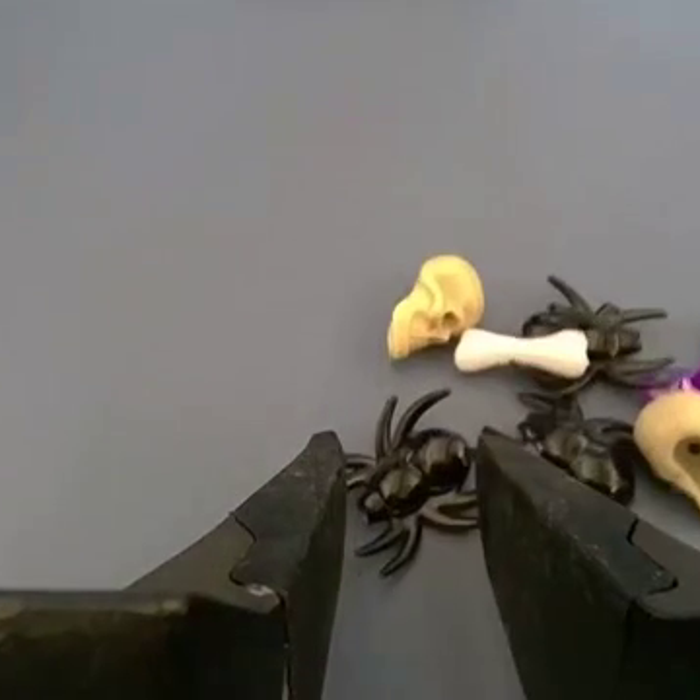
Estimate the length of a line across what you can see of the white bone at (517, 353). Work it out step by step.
Real size ≈ 2.5 cm
Edge pixels: (454, 353), (588, 353)
Size in pixels = 588 - 454 = 134 px
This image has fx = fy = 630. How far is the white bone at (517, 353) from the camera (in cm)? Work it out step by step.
Distance from the camera = focal length · real size / size in pixels = 630 · 2.5 / 134 = 11.8 cm
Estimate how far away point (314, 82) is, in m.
0.182
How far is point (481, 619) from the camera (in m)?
0.101
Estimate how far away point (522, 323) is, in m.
0.131
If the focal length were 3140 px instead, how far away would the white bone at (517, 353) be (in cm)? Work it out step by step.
Distance from the camera = focal length · real size / size in pixels = 3140 · 2.5 / 134 = 58.6 cm
